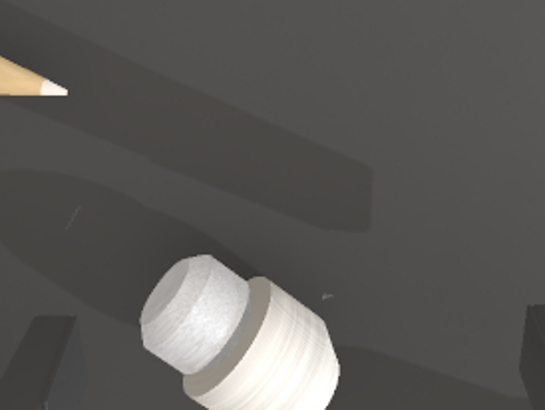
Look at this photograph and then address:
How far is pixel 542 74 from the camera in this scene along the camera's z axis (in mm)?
130

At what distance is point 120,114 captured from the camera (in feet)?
0.46

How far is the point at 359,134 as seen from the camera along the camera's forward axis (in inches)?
5.43

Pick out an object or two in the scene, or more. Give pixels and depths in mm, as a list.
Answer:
- plug (241, 347): 139 mm

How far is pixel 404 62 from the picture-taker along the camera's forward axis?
0.427 feet

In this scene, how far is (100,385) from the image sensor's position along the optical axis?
173mm

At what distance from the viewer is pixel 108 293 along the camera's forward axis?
0.525ft
